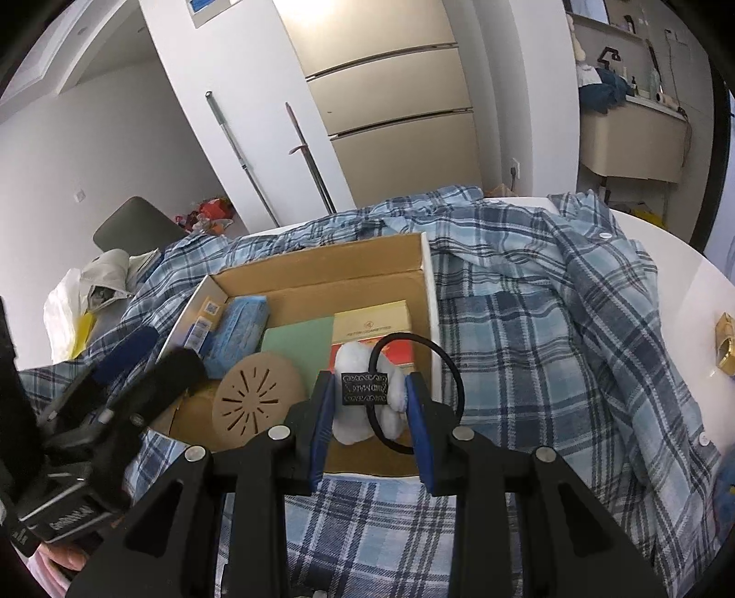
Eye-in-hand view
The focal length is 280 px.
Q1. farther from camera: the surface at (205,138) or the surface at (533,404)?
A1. Looks like the surface at (205,138).

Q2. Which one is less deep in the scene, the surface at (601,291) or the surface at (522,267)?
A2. The surface at (601,291) is closer to the camera.

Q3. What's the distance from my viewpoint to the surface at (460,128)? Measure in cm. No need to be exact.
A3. Roughly 80 centimetres from the viewpoint.

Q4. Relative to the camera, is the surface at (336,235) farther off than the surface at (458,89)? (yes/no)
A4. no

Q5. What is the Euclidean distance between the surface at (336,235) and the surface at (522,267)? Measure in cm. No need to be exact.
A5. 20 centimetres or so.

